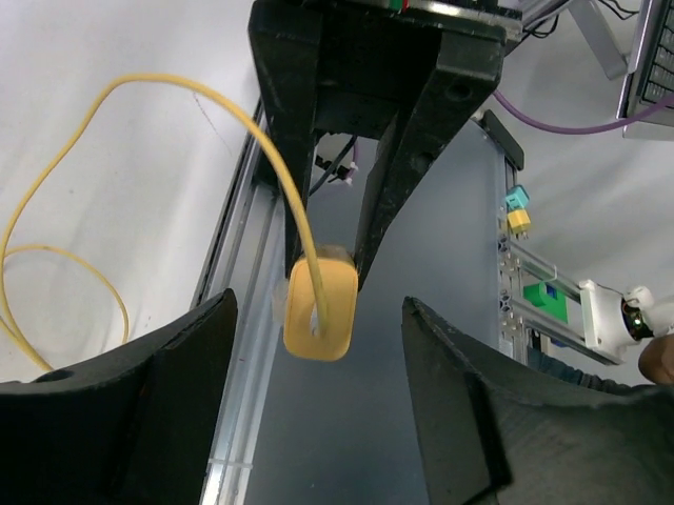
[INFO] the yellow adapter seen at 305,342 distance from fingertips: 2.6 centimetres
